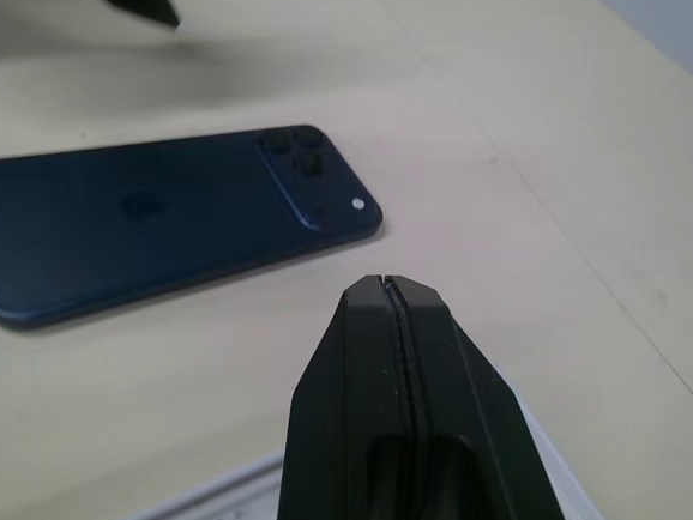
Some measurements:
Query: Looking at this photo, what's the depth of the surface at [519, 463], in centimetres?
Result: Around 5.8cm.
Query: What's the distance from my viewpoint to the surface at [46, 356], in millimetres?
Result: Its depth is about 152mm.
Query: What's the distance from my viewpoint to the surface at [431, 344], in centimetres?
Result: Depth: 6.9cm.
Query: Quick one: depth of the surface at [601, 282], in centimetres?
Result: Roughly 24.3cm.
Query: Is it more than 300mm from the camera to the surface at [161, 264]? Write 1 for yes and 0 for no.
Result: 0
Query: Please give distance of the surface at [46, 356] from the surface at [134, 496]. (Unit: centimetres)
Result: approx 5.5cm
